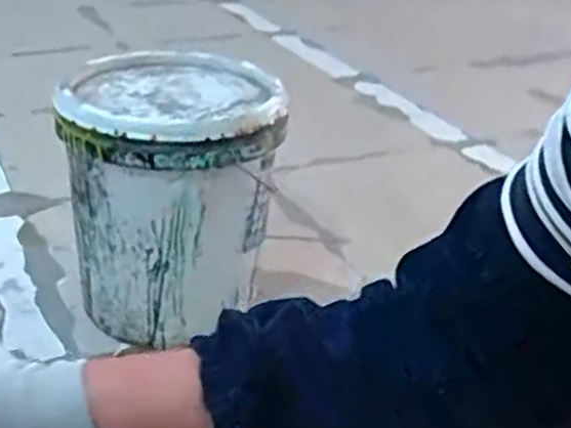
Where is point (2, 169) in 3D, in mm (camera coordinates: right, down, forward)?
(-536, -86, 1395)

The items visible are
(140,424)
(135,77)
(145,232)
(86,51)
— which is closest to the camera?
(140,424)

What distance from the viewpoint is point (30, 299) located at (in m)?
1.10

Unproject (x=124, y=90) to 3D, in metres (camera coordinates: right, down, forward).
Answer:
(-0.212, -0.163, 0.990)

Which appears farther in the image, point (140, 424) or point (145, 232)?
point (145, 232)

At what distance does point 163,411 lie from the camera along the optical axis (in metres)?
0.35

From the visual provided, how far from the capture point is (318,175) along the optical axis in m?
1.62

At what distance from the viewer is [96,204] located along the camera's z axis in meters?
0.94

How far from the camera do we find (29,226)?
125.3cm

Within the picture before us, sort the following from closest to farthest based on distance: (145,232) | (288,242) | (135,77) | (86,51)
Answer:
(145,232)
(135,77)
(288,242)
(86,51)

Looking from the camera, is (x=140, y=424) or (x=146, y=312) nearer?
(x=140, y=424)

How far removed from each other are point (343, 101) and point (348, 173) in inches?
10.69

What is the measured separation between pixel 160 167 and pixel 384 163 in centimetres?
88.7

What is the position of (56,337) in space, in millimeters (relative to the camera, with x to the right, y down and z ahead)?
(-324, 174, 1035)

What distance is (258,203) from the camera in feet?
3.27

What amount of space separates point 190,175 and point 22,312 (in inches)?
15.24

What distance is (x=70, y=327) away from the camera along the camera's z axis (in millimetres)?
1069

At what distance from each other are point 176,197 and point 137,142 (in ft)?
0.27

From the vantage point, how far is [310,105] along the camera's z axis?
1.77 meters

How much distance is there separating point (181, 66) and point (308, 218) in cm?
50.7

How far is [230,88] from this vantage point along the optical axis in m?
1.02

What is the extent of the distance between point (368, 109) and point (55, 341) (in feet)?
3.57

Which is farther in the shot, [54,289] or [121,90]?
[54,289]
